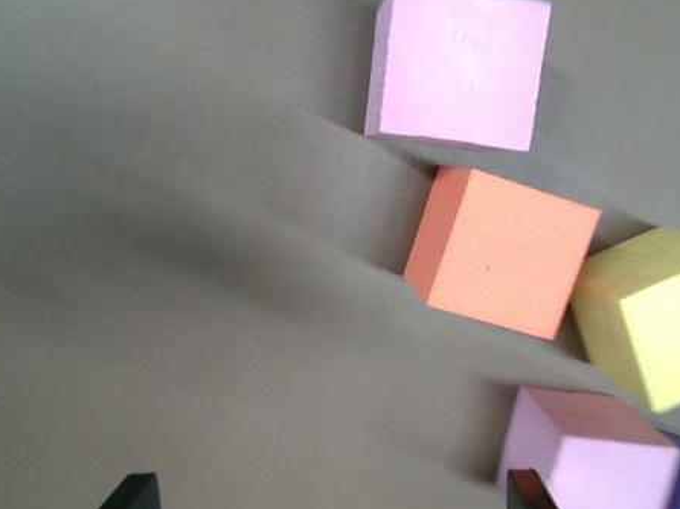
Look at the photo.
Lining the jaws up with the orange block at (x=500, y=246) requires a translation of 64 mm right and 58 mm up.
To bring the tool in line with the yellow block at (x=667, y=307), nudge it right.
Aiming the end effector at the yellow block at (x=667, y=307) requires, in the camera image, a move up.
Measured at the fingertips, my distance to the deeper pink block at (x=606, y=464) is 165 mm.
